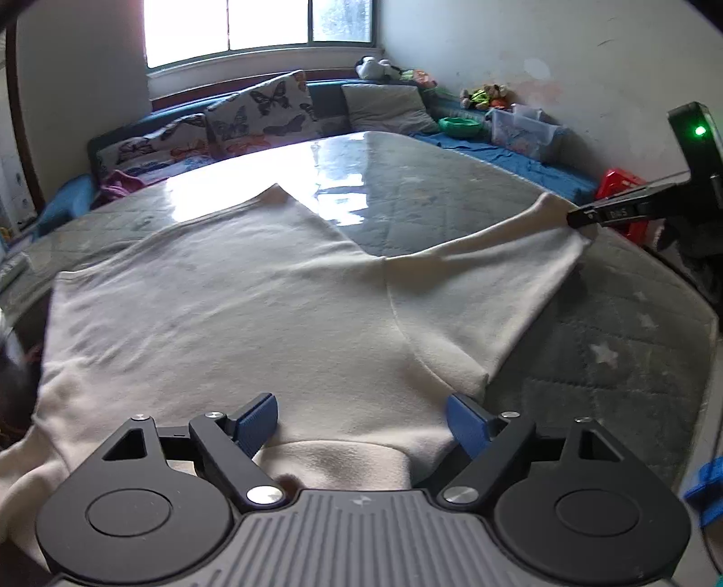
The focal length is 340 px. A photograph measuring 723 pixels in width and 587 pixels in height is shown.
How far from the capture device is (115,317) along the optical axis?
0.700ft

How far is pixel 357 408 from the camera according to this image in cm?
16.1

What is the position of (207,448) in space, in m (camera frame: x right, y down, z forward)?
(-0.040, 0.034, 0.075)

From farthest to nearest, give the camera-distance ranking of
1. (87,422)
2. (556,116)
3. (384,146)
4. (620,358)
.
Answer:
(556,116) > (384,146) > (620,358) > (87,422)

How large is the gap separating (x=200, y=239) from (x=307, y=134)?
1745 mm

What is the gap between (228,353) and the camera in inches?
7.35

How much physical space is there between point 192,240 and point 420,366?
0.25 metres

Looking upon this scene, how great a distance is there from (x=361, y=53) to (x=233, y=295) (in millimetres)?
3218

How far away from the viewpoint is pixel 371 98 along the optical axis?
6.119 ft

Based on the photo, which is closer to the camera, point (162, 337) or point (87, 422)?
point (87, 422)

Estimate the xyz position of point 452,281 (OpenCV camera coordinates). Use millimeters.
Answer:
(66, -26, 238)

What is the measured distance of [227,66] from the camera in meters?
1.84

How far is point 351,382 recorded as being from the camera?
172 mm

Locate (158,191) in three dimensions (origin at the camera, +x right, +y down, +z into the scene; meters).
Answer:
(-0.311, -0.193, 0.415)

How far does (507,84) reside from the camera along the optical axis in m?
1.74

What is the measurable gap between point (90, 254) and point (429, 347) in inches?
14.85

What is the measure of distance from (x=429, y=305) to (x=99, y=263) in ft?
1.09

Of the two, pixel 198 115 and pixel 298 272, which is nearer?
pixel 298 272

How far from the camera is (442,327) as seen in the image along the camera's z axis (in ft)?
0.68

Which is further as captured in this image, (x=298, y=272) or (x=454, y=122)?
(x=454, y=122)

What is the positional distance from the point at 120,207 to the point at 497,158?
1.77m

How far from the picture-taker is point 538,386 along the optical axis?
172 millimetres

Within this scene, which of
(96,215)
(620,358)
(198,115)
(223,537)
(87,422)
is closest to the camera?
(223,537)
